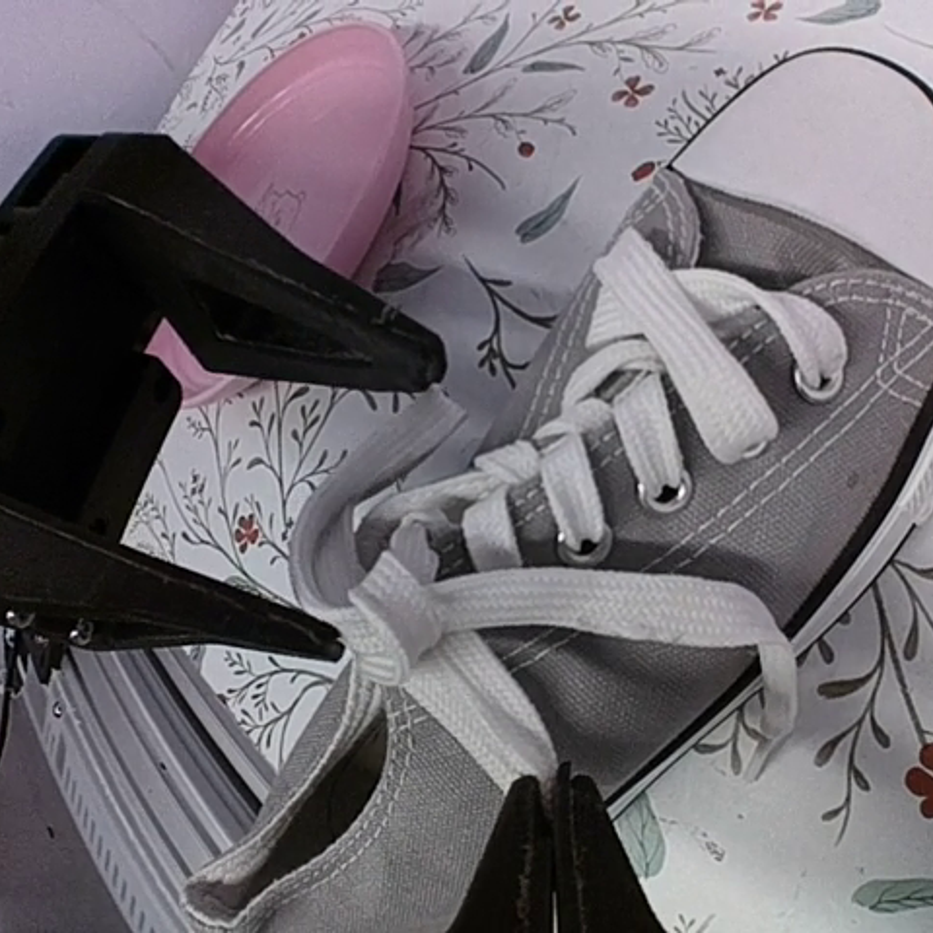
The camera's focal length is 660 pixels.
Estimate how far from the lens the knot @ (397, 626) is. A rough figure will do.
Approx. 4 inches
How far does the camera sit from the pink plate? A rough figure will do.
Approx. 11 inches
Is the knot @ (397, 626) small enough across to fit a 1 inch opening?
Yes
